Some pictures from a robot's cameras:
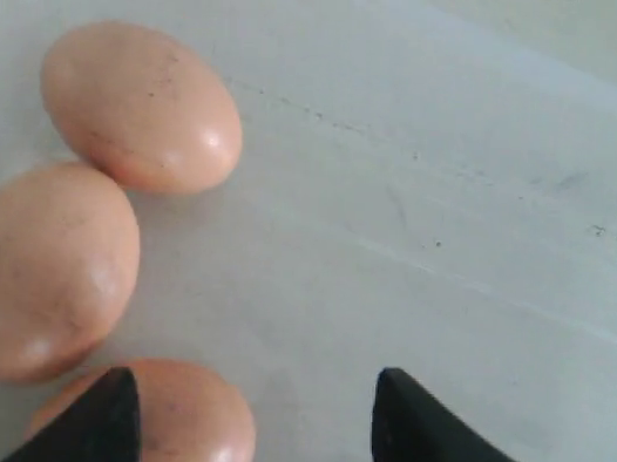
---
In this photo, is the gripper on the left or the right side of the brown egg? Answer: right
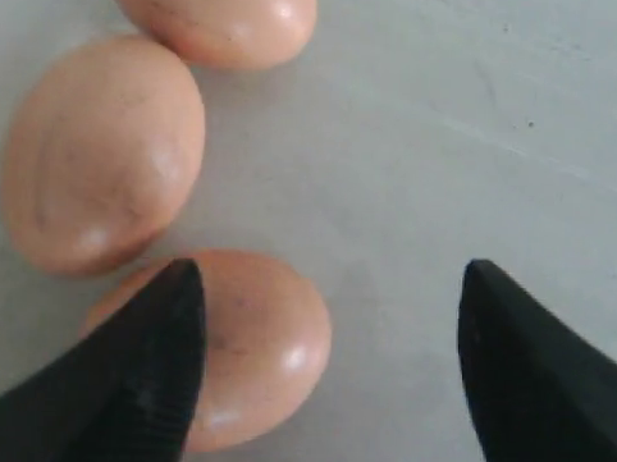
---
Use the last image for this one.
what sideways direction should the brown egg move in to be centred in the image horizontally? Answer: right
